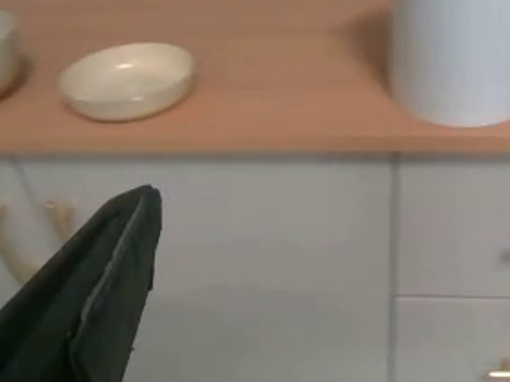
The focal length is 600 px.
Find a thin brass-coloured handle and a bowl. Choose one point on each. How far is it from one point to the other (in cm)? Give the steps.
Thin brass-coloured handle: at (61, 211), depth ≈ 60.1 cm
Bowl: at (130, 80), depth ≈ 61.1 cm
Gap across the image ≈ 15.0 cm
Depth gap = 61.1 - 60.1 = 1.0 cm
Straight-line distance = √(gap across the image² + depth gap²) = √(15.0² + 1.0²) = 15.0 cm
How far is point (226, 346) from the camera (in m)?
0.739
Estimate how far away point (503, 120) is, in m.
0.517
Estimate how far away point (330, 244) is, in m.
0.610
